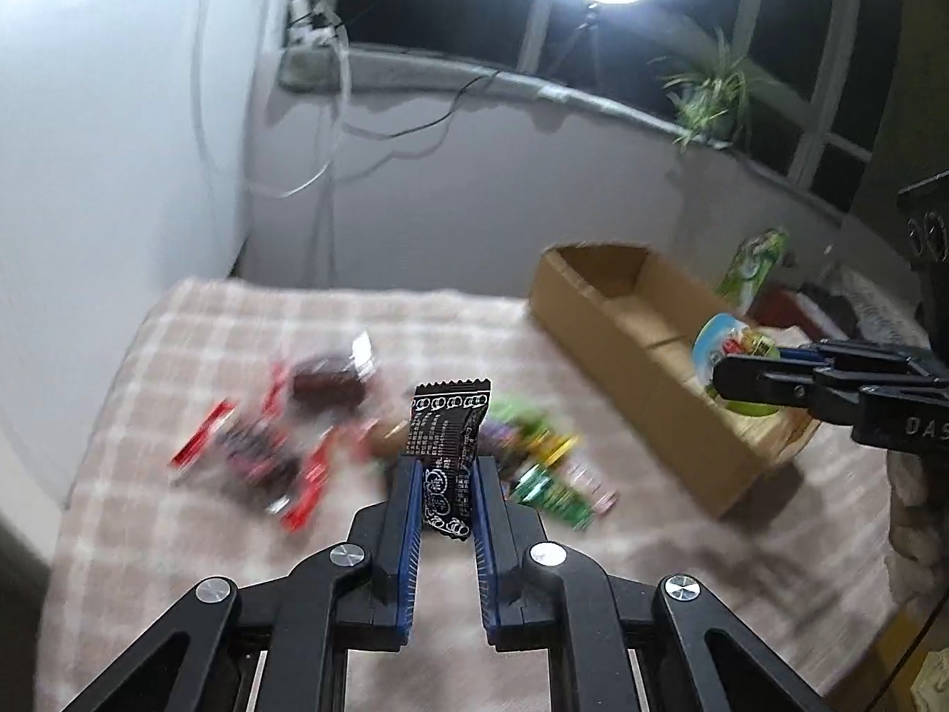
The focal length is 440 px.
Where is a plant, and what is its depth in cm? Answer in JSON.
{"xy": [712, 89], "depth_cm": 64.1}
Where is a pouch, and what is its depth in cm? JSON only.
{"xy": [722, 333], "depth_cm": 16.3}
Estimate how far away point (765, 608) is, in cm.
19.0
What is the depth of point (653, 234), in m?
0.862
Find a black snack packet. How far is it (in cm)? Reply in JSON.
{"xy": [448, 431], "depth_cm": 12.9}
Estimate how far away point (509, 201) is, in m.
0.766
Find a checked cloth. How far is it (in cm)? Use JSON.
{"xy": [241, 326], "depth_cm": 30.8}
